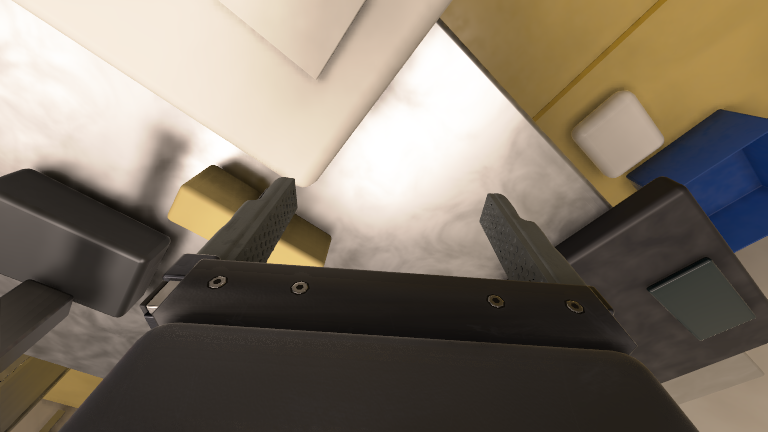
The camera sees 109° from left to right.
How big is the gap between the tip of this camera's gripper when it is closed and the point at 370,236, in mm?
200

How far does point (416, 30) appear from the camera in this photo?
21.2cm

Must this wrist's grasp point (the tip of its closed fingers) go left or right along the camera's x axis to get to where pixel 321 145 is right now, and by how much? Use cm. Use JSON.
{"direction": "left", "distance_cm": 6.3}

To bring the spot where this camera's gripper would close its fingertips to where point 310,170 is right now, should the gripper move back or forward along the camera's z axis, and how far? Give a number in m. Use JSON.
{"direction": "forward", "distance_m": 0.111}

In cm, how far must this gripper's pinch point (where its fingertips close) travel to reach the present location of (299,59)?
14.4

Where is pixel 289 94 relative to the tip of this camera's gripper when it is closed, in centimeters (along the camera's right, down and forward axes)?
(-8.5, -9.5, 7.2)

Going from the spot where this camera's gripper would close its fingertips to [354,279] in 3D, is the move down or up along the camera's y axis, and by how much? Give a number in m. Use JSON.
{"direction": "down", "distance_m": 0.026}

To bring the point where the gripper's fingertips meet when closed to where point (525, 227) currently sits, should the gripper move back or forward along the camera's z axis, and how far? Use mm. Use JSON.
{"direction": "back", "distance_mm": 36}

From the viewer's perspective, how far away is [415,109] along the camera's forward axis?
275 mm

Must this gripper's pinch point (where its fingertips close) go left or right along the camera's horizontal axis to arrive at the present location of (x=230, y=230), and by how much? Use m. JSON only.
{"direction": "left", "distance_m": 0.064}

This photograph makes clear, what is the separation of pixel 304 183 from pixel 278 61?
0.110 m

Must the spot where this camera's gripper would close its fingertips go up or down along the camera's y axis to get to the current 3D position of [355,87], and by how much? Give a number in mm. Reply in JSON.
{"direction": "up", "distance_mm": 99}

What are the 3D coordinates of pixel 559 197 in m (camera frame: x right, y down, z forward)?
(0.207, -0.022, 0.325)

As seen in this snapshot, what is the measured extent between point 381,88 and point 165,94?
0.611ft

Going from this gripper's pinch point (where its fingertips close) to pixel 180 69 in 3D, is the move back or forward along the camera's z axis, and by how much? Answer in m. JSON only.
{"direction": "forward", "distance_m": 0.063}

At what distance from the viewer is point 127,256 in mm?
316

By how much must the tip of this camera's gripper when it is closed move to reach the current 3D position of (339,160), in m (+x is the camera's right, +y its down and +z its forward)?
(-0.053, -0.052, 0.140)

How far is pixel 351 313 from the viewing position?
6.5 centimetres

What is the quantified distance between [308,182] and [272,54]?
11.5cm

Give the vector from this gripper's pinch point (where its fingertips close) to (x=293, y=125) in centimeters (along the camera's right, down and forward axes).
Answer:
(-8.6, -7.3, 8.6)
